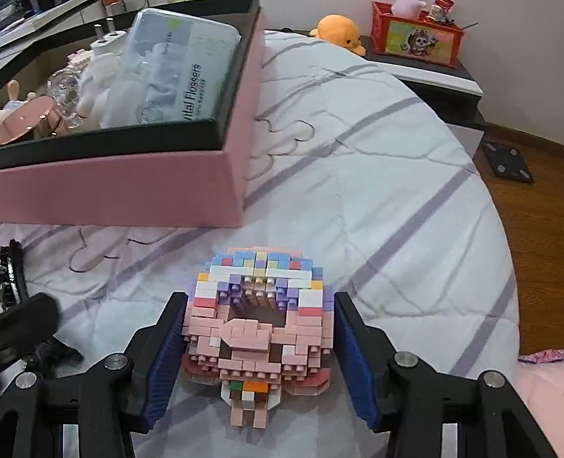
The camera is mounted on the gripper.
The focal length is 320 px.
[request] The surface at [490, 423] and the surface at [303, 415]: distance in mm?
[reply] 66 mm
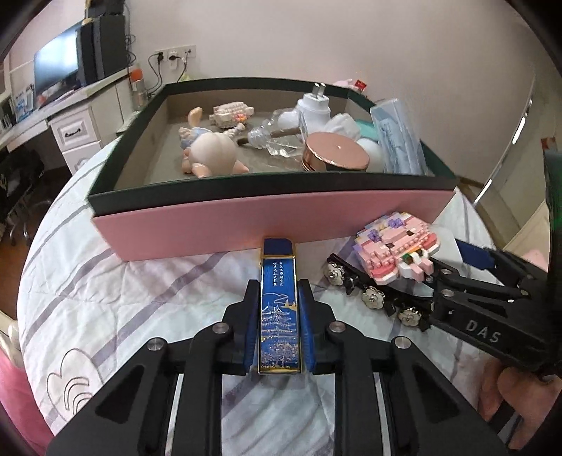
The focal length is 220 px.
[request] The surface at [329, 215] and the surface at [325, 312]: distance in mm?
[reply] 64 mm
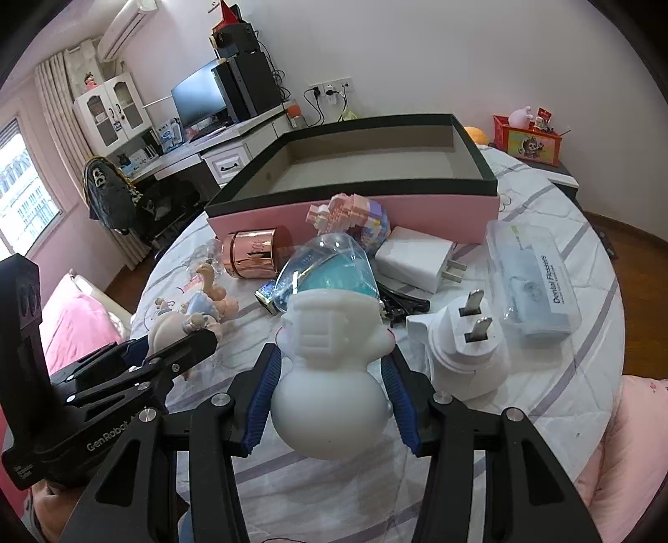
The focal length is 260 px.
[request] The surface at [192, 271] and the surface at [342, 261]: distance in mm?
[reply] 192 mm
